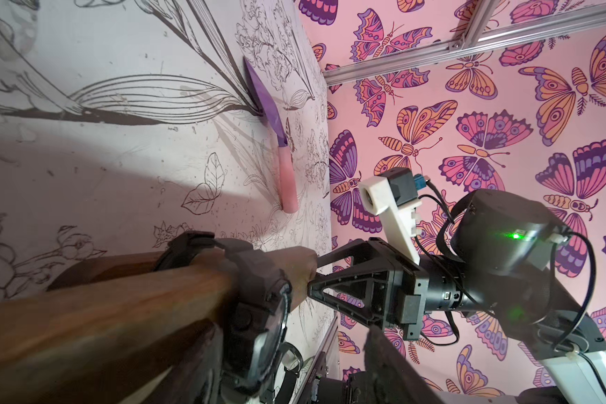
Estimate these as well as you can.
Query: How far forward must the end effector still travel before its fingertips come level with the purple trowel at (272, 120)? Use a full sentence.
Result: Counting only the direction the gripper points, the purple trowel at (272, 120) is ahead of the jaw tips by 255mm.
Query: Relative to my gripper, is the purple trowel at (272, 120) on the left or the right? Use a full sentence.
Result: Aligning the TCP with the purple trowel at (272, 120) requires a shift to the left.
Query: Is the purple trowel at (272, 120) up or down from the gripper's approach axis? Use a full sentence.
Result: For pointing at the purple trowel at (272, 120), the required vertical shift in the gripper's own frame is up.
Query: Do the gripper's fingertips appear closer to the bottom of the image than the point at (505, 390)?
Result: No.
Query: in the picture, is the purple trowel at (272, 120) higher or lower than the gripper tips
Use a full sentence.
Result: The purple trowel at (272, 120) is higher in the picture.
